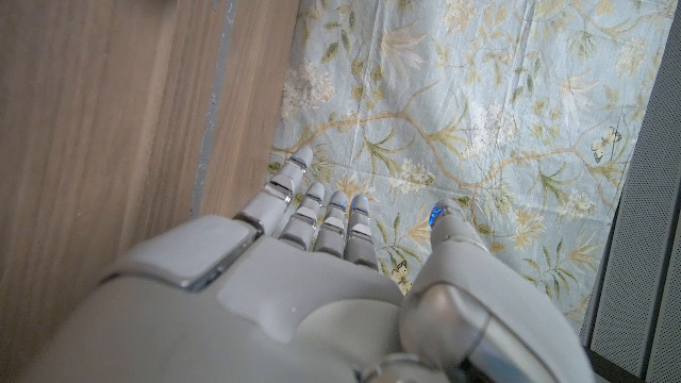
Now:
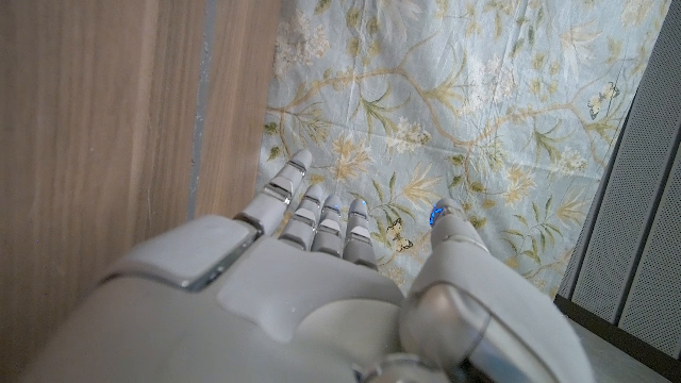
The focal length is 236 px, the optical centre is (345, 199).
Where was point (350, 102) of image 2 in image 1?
[354, 144]
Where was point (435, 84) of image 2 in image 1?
[438, 128]
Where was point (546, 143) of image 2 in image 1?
[552, 185]
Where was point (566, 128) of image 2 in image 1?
[571, 170]
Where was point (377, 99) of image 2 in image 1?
[381, 141]
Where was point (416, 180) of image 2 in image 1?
[421, 221]
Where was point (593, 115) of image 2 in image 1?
[597, 158]
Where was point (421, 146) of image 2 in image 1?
[426, 187]
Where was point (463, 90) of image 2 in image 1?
[466, 134]
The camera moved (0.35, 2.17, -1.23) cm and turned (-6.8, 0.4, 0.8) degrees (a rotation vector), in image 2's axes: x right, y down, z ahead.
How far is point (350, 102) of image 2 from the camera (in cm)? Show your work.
Same point in image 1: (354, 144)
Lens distortion: small, but non-square pixels can throw off triangulation
Depth ≈ 51.5 cm
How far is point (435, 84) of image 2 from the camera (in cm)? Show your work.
Same point in image 1: (438, 128)
Lens distortion: small, but non-square pixels can throw off triangulation
Depth ≈ 51.3 cm
